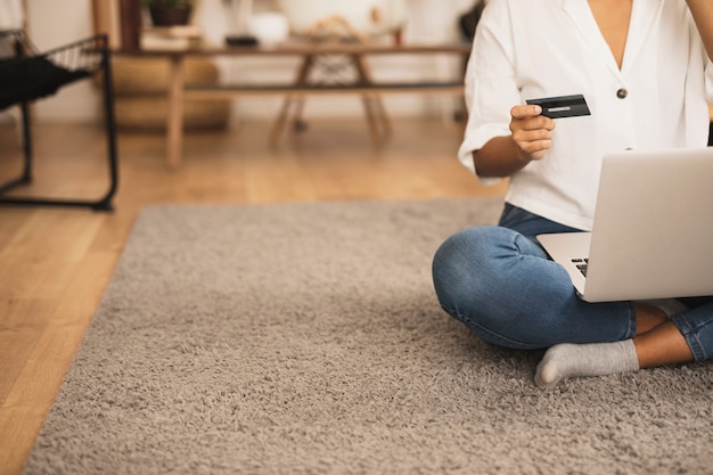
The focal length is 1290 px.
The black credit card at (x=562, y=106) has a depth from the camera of 1884 mm.
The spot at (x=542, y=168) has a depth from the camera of 2110 mm.
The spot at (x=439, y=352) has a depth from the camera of 2158 mm.
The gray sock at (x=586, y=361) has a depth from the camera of 2023 mm.
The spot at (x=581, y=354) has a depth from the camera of 2023 mm.
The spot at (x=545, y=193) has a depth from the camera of 2119 mm.
